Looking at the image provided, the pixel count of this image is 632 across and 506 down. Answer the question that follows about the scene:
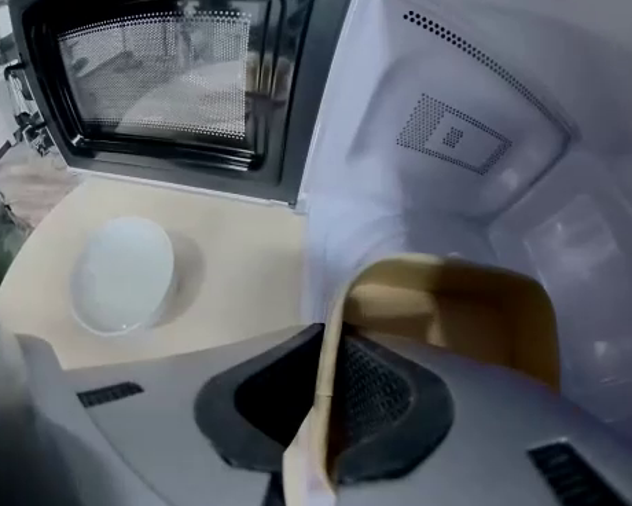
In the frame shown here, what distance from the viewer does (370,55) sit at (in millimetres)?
108

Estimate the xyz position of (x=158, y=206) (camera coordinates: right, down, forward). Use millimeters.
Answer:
(-196, -52, 223)

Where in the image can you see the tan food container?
[482, 319]

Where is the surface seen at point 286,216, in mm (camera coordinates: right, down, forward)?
(-37, -45, 256)

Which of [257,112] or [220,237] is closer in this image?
[257,112]

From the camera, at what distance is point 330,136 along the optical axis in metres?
0.178

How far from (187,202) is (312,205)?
157mm

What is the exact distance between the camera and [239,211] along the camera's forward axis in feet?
0.803

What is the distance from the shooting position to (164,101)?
0.151m

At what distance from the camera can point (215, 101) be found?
0.513 feet

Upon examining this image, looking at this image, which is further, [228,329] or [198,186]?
[198,186]

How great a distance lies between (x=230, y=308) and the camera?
202 mm

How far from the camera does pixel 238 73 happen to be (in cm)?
13.4

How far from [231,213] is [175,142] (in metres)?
0.107

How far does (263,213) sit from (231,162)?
71mm

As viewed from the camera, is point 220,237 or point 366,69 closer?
point 366,69

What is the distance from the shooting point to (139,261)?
0.612 ft

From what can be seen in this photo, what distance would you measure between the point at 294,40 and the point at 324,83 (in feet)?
0.131
